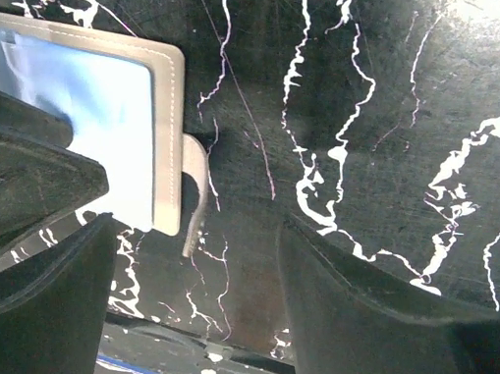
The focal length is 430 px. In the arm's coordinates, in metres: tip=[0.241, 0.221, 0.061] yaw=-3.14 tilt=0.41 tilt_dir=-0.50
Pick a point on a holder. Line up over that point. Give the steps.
Holder: at (107, 93)
Going straight down, the gripper lands at: (233, 146)
Error right in the picture ≈ -0.055 m
Error up in the picture ≈ 0.018 m
Picture right, in the arm's axes = (cos(yaw), sin(yaw)) = (cos(-3.14), sin(-3.14)) = (-1.000, -0.002)
Picture up, in the arm's axes = (-sin(yaw), cos(yaw)) = (0.002, -1.000)
Move = error right * picture right + error up * picture up = -0.055 * (-1.000, -0.002) + 0.018 * (0.002, -1.000) = (0.055, -0.018) m
Target = tip + move = (0.241, 0.221) + (0.055, -0.018) = (0.296, 0.203) m
Distance to move = sqrt(0.055^2 + (-0.018)^2) = 0.058 m
Lined up to begin with (within 0.02 m)? 0.058 >= 0.02, so no
